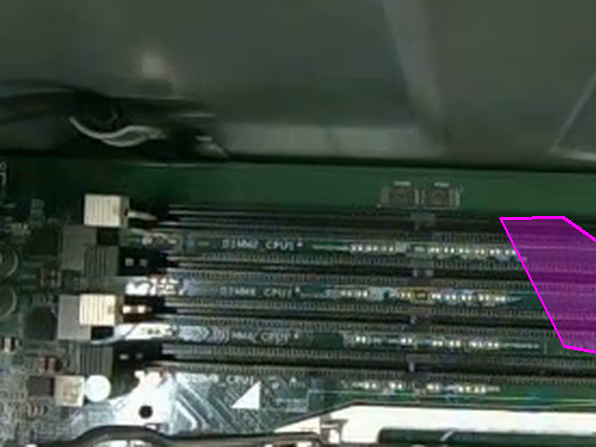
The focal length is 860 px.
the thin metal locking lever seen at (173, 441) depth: 19 centimetres
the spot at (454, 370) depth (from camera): 18 centimetres
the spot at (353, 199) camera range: 19 centimetres
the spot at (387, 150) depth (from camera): 18 centimetres
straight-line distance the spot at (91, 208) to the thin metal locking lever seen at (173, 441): 5 centimetres
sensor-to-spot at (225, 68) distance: 13 centimetres
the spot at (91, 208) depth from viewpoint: 18 centimetres
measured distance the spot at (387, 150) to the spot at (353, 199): 2 centimetres
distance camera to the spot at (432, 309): 19 centimetres
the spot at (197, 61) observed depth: 13 centimetres
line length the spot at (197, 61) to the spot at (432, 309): 8 centimetres
